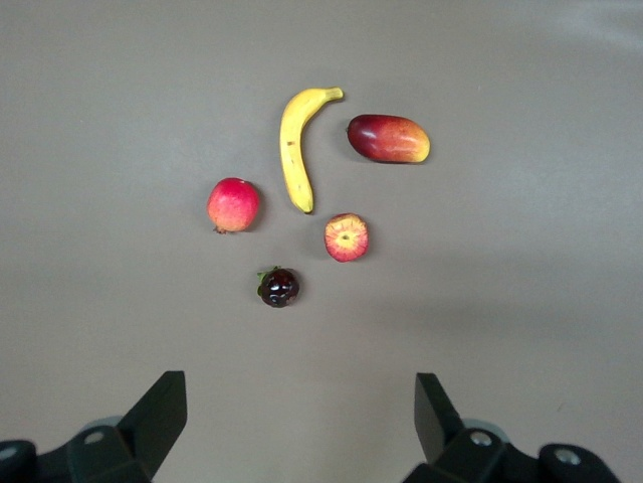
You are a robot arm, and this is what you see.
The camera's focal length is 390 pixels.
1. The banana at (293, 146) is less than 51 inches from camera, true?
yes
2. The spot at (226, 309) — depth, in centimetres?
64.6 centimetres
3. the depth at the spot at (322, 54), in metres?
0.591 metres
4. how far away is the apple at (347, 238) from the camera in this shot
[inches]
22.0 inches
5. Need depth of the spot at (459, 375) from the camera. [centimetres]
63.6 centimetres
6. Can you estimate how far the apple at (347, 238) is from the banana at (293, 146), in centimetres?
15.7 centimetres
